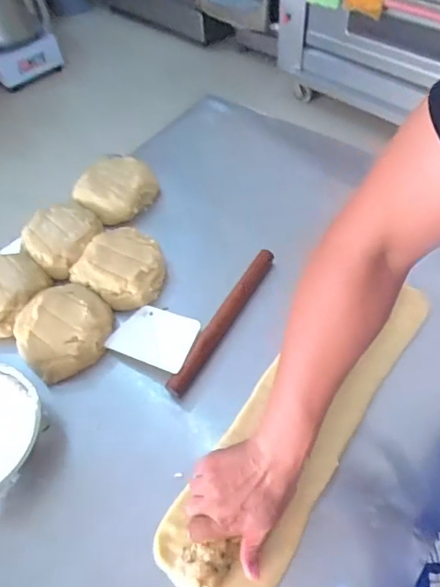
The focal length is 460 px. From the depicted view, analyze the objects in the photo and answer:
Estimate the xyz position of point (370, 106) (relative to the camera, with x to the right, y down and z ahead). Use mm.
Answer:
(682, -844, 2081)

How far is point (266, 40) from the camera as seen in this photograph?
2368 mm

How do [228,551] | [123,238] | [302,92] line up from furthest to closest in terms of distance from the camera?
[302,92] > [123,238] > [228,551]

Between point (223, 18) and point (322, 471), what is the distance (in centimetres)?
265.4

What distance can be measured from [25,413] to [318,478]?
389mm

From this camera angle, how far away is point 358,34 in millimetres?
1841

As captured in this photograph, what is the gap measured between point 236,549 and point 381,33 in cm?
192.1

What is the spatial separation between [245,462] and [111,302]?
0.355 m

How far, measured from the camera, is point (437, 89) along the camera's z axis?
0.971 ft

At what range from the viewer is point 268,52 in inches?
91.83

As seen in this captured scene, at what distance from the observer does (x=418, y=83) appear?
6.208 ft

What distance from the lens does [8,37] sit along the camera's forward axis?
233.1 cm

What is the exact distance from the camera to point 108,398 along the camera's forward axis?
67.3 centimetres

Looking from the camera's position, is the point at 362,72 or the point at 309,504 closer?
the point at 309,504

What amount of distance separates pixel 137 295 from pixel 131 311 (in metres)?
0.031

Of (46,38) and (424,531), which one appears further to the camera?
(46,38)

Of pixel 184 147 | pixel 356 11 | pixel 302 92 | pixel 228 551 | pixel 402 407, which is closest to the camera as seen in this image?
pixel 228 551

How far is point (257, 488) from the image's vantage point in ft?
1.606

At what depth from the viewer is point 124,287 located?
2.387ft

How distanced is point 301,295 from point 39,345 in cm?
42.2

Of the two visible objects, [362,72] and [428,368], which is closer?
[428,368]

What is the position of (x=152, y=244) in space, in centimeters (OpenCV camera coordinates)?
(-11.3, -8.1, 76.8)

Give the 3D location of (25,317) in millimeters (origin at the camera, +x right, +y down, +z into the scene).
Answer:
(-299, 37, 708)
